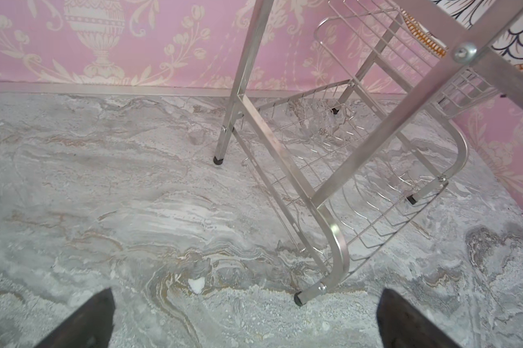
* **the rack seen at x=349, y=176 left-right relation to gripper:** right
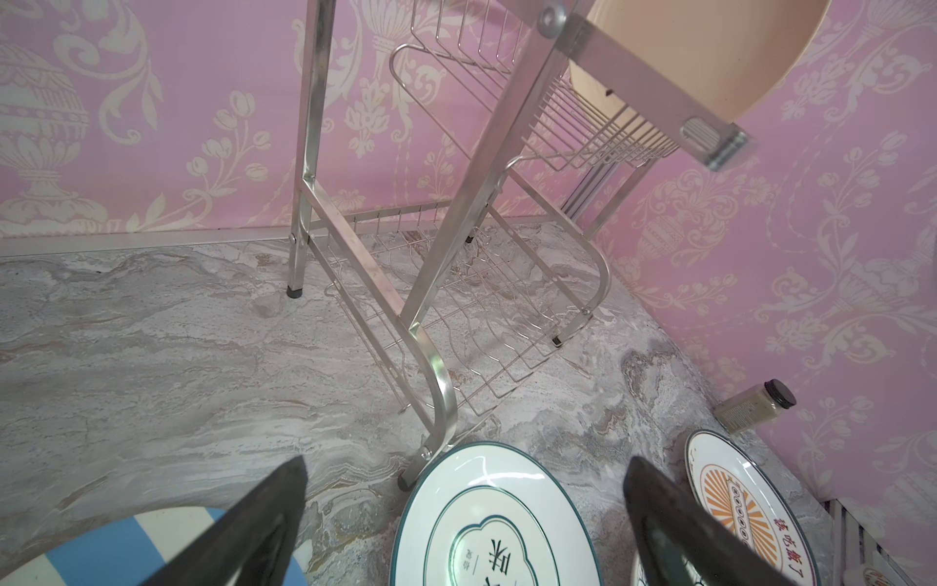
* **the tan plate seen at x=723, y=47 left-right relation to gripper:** right
